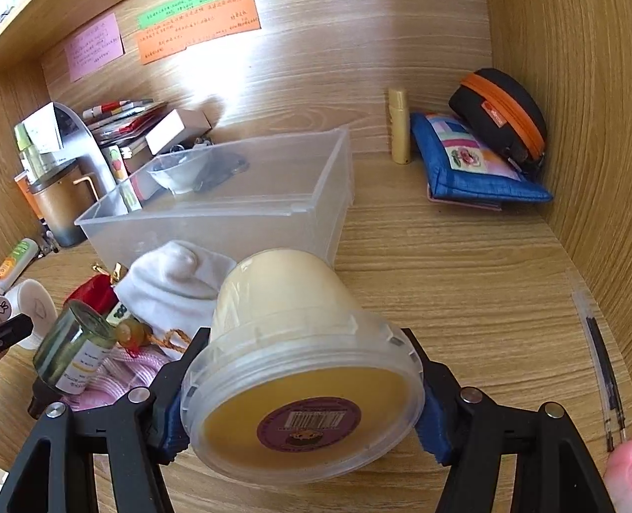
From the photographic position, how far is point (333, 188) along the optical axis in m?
0.226

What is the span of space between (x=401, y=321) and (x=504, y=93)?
0.237 metres

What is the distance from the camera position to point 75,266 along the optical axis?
0.315 m

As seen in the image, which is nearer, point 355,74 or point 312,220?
point 312,220

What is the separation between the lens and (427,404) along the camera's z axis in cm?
8.0

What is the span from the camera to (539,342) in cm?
15.9

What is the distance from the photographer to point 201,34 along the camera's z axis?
0.339 m

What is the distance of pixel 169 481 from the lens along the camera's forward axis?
0.401 ft

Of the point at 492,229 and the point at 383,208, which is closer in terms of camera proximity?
the point at 492,229

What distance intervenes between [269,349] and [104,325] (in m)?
0.155

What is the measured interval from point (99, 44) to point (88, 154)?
8.71 inches

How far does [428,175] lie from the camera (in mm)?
269

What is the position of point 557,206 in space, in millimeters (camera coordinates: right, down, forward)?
(238, -49, 229)

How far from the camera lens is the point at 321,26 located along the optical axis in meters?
0.327

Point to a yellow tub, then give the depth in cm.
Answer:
(298, 375), 6.5 cm

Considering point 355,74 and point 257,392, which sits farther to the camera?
point 355,74

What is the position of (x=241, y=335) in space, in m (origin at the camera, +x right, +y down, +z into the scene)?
(-0.018, 0.020, 0.072)

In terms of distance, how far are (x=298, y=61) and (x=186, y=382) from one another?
1.381 feet
